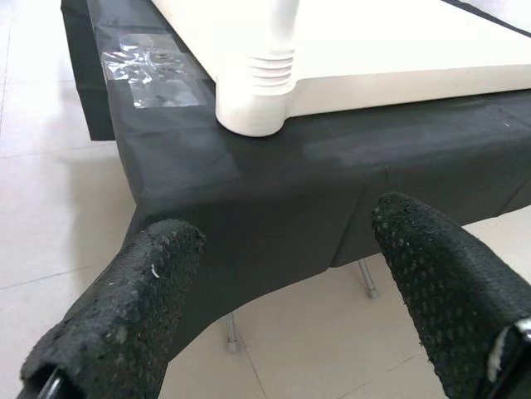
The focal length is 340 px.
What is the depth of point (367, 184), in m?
0.271
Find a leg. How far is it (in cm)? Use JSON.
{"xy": [233, 345], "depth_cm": 83.4}
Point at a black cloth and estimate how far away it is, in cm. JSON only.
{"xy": [465, 298], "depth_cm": 6.4}
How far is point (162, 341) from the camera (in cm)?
7.3
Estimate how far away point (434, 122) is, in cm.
33.3
